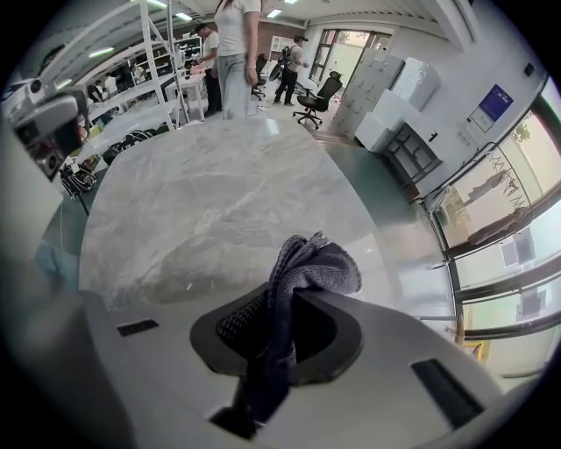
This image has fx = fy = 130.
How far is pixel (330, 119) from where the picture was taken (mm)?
approximately 2494 mm
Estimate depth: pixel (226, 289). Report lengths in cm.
approximately 16.6 cm
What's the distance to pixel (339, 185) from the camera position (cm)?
approximately 29.3 cm
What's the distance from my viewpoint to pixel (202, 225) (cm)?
approximately 19.8 cm
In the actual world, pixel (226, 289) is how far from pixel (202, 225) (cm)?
approximately 10.7 cm
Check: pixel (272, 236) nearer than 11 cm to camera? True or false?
false
